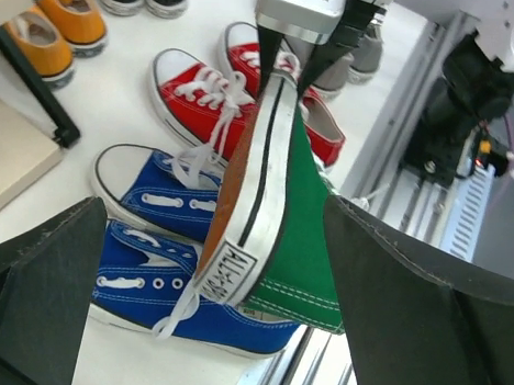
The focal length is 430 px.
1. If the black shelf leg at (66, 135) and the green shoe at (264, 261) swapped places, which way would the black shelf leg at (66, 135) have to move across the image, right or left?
right
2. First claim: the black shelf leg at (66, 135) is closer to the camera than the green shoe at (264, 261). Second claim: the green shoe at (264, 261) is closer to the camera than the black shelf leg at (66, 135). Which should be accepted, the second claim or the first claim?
the second claim
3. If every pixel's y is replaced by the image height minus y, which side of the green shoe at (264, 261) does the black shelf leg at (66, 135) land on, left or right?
left
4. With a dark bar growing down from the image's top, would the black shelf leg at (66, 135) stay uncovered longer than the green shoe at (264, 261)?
no
